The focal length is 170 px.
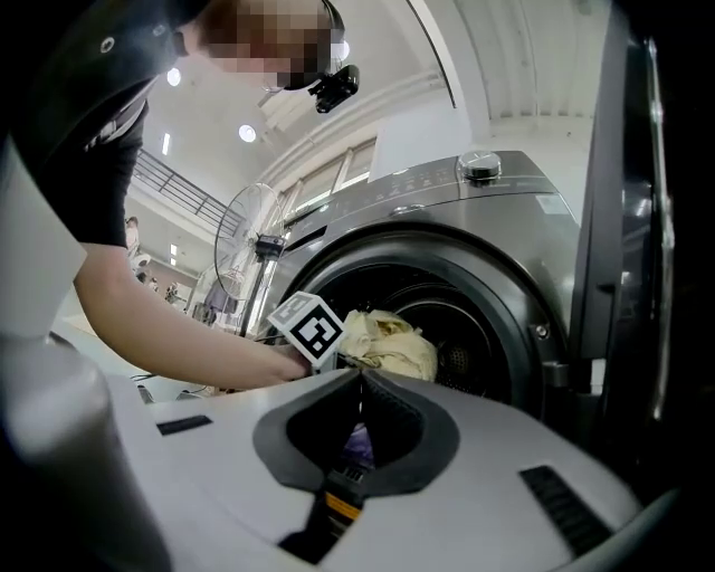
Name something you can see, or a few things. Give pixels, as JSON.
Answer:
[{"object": "cloth", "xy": [391, 342]}]

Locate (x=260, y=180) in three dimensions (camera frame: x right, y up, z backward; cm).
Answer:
(-280.8, 295.5, -390.9)

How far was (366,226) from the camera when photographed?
260 mm

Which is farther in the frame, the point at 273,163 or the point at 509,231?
the point at 273,163

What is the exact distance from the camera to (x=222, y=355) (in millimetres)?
153

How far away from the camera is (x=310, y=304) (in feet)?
0.660

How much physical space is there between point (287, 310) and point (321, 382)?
0.497ft

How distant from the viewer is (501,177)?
17.1cm

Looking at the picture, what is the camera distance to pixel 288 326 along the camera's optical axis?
0.182 m

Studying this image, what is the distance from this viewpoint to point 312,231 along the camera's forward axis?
365mm

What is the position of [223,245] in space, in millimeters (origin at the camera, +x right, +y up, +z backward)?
(-3374, 986, -3454)

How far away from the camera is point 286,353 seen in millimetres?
197

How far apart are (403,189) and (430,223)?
9.2 centimetres

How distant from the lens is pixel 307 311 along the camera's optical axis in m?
0.197

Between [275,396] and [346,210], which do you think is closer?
[275,396]

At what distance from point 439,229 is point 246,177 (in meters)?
5.624

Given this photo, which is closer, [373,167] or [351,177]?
[373,167]

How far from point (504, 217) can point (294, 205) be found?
13.230ft
